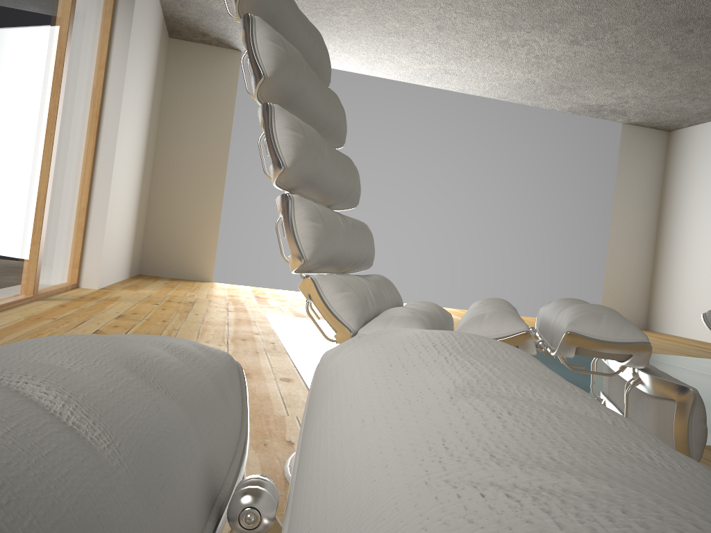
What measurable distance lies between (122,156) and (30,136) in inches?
64.1

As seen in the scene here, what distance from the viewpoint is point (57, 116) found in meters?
3.24

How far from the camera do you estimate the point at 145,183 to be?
5.93 m

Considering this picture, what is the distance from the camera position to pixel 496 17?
4.85 metres

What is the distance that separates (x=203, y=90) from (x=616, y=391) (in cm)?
592

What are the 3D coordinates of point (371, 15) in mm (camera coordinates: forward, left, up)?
(5114, -136, 1932)

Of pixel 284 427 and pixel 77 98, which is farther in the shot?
pixel 77 98

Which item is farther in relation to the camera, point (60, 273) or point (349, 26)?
point (349, 26)

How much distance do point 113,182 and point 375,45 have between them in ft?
9.24

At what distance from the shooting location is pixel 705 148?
6.95 meters

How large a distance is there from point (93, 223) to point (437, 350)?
4384 millimetres

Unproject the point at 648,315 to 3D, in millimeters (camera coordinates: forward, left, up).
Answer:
(7516, -3583, -823)

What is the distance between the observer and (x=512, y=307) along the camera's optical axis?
1.28 meters

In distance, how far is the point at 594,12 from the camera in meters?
4.54

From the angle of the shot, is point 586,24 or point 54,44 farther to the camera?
point 586,24

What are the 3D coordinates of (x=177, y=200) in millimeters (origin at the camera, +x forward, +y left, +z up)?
(6351, 1838, 487)

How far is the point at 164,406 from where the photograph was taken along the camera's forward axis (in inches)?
9.5

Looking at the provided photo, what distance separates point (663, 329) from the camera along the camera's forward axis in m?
7.24

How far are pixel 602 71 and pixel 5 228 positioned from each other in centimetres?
514

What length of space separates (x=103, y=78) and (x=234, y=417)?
4.37m

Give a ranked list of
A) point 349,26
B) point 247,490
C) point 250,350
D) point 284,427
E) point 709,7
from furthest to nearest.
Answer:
point 349,26 → point 709,7 → point 250,350 → point 284,427 → point 247,490

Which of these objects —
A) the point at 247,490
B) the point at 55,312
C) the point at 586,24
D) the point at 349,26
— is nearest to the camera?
the point at 247,490

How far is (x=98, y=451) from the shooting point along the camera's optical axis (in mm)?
184
